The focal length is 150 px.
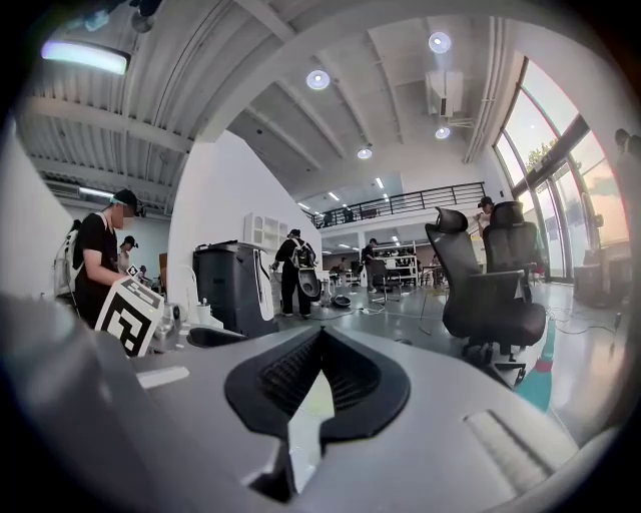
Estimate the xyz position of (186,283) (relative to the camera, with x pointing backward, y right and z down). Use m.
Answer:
(-1.154, -1.302, 0.289)

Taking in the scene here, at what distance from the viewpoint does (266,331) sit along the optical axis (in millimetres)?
1428

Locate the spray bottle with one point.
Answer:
[544,372]

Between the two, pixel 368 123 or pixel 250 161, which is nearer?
pixel 250 161

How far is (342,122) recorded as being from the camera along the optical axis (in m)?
4.573

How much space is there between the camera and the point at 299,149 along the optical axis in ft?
17.904

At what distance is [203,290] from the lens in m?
1.180

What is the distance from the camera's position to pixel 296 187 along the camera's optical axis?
7.586 m

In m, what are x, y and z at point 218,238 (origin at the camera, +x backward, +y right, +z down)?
(-2.132, -1.647, -0.224)

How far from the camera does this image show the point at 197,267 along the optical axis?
126.0 centimetres

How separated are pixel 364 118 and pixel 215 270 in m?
6.351

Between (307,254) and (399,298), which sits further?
(399,298)

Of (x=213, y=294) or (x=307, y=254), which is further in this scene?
(x=307, y=254)

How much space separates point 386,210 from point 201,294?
613.5cm

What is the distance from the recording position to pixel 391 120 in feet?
13.587

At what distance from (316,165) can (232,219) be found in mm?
5533

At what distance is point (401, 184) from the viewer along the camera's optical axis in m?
6.241

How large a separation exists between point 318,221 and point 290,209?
383.2 cm
